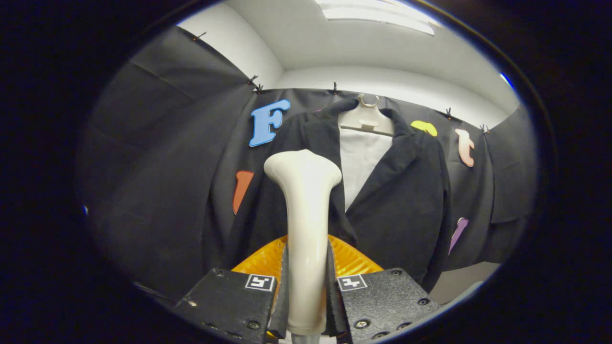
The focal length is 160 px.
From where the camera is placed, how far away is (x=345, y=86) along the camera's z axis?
145.7 cm

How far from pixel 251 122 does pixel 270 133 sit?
0.22m

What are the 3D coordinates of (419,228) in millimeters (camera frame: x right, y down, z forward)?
(173, 91, 192)

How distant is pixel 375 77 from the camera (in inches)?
54.24

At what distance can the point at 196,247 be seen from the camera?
1.989ft

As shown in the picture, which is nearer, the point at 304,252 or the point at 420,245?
the point at 304,252

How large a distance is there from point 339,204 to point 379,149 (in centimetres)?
14.6

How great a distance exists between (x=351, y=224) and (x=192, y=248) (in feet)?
2.82

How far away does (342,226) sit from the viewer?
0.678ft

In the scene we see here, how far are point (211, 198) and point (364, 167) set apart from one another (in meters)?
0.80

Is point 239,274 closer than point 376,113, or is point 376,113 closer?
point 239,274

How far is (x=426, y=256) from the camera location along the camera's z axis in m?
0.17

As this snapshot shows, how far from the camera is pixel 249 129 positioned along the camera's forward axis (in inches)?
35.54

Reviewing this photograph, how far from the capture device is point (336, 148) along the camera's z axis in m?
0.27

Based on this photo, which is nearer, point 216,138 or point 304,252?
point 304,252

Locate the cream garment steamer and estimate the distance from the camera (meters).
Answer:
(305, 229), 0.114 meters

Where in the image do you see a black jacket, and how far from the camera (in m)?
[401,200], 0.219 m

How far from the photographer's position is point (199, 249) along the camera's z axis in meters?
0.62

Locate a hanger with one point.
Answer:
(366,120)

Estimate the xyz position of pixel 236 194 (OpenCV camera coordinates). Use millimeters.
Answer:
(-401, 100, 794)
